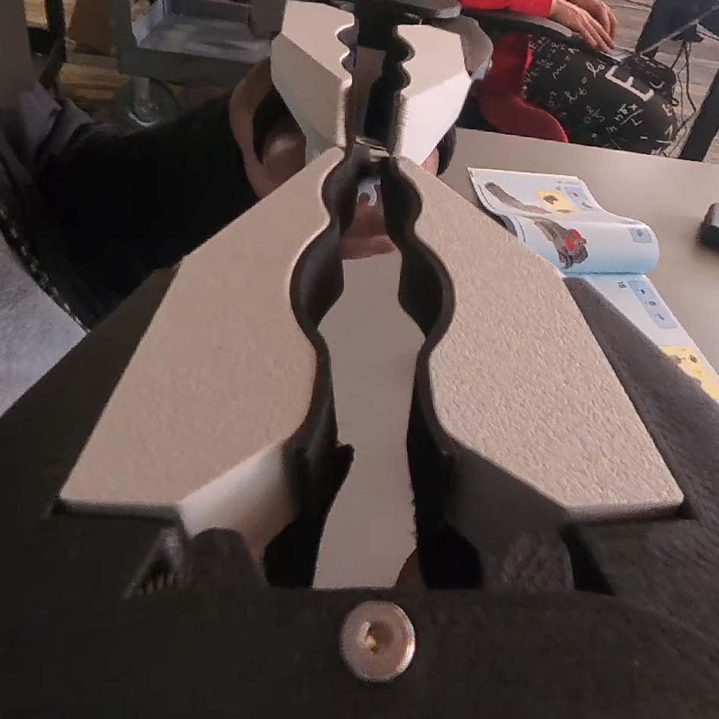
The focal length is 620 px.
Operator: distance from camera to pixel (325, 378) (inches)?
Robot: 3.2 inches
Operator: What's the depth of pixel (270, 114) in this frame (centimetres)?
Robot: 22.4 centimetres
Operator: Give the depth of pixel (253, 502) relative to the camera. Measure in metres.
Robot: 0.074 metres
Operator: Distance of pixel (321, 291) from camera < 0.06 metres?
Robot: no
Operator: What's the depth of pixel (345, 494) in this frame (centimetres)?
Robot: 36.8 centimetres
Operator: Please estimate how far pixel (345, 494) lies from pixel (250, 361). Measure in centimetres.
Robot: 29.3 centimetres
